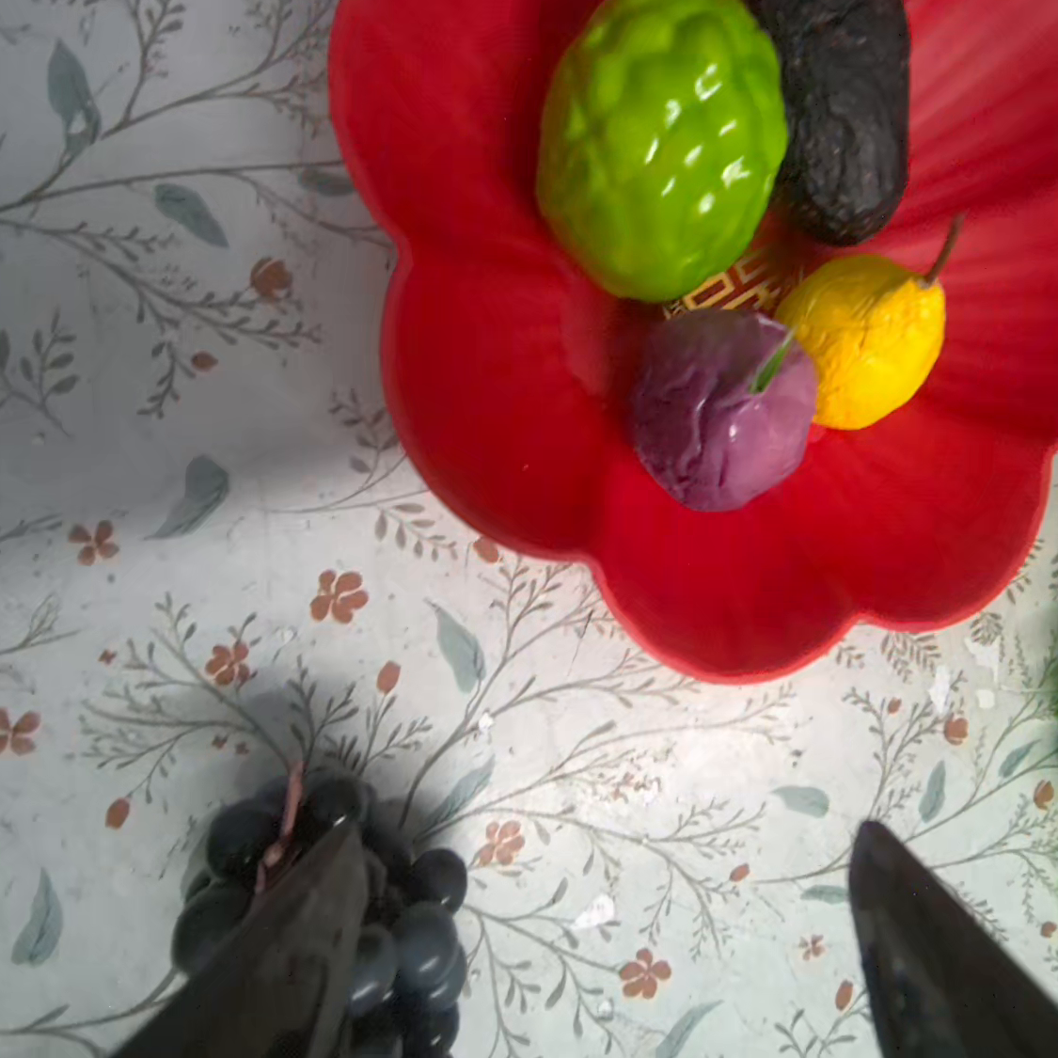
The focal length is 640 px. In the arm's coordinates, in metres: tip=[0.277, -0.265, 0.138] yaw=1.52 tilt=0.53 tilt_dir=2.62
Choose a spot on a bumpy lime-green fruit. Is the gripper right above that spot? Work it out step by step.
Bumpy lime-green fruit: at (662, 134)
Going straight down, the gripper lands at: (500, 659)
Offset right in the picture: about 0.031 m
Offset up in the picture: about 0.133 m
Picture right, in the arm's axes = (cos(yaw), sin(yaw)) = (cos(1.52), sin(1.52)) = (0.051, 0.999)
Picture up, in the arm's axes = (-sin(yaw), cos(yaw)) = (-0.999, 0.051)
Move = offset right * picture right + offset up * picture up = 0.031 * (0.051, 0.999) + 0.133 * (-0.999, 0.051) = (-0.131, 0.038) m
Goal = tip + move = (0.277, -0.265) + (-0.131, 0.038) = (0.146, -0.227) m
Distance to move = sqrt((-0.131)^2 + 0.038^2) = 0.136 m
Lined up (within 0.02 m)? 0.136 >= 0.02, so no
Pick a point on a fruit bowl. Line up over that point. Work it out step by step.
Fruit bowl: at (481, 373)
Going straight down, the gripper lands at: (500, 659)
Offset right in the picture: about -0.008 m
Offset up in the picture: about 0.085 m
Picture right, in the arm's axes = (cos(yaw), sin(yaw)) = (cos(1.52), sin(1.52)) = (0.051, 0.999)
Picture up, in the arm's axes = (-sin(yaw), cos(yaw)) = (-0.999, 0.051)
Move = offset right * picture right + offset up * picture up = -0.008 * (0.051, 0.999) + 0.085 * (-0.999, 0.051) = (-0.085, -0.004) m
Goal = tip + move = (0.277, -0.265) + (-0.085, -0.004) = (0.192, -0.269) m
Distance to move = sqrt((-0.085)^2 + (-0.004)^2) = 0.085 m
Lined up before moving (within 0.02 m)? 0.085 >= 0.02, so no
